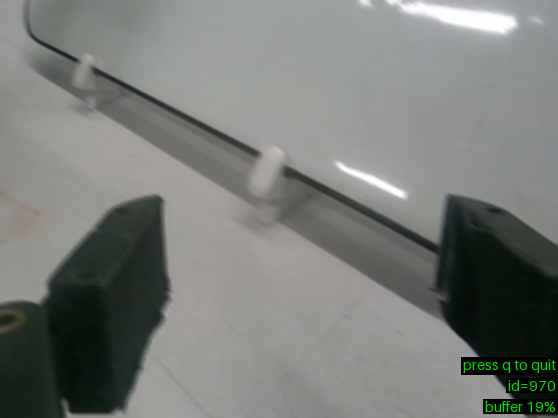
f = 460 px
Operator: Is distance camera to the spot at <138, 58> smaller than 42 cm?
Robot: yes
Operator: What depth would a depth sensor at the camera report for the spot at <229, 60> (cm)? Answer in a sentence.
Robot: The z-distance from the camera to the spot at <229, 60> is 22.0 cm.
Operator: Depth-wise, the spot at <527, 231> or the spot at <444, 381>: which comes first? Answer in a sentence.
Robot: Comparing how far the spot at <527, 231> and the spot at <444, 381> are from the camera, the nearer is the spot at <527, 231>.
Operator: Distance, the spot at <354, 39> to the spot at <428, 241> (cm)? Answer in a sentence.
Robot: The distance separating the spot at <354, 39> and the spot at <428, 241> is roughly 8.4 cm.
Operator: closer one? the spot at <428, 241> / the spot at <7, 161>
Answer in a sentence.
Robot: Weighing the spot at <428, 241> against the spot at <7, 161> for camera distance, the nearer is the spot at <428, 241>.
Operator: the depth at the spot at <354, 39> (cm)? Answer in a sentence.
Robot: The camera's distance to the spot at <354, 39> comes out to 18.3 cm.
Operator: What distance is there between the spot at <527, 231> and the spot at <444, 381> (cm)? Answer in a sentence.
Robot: The distance from the spot at <527, 231> to the spot at <444, 381> is 9.1 cm.
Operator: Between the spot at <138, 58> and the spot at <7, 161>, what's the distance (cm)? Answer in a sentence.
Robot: As the crow flies, the spot at <138, 58> to the spot at <7, 161> is 10.1 cm.
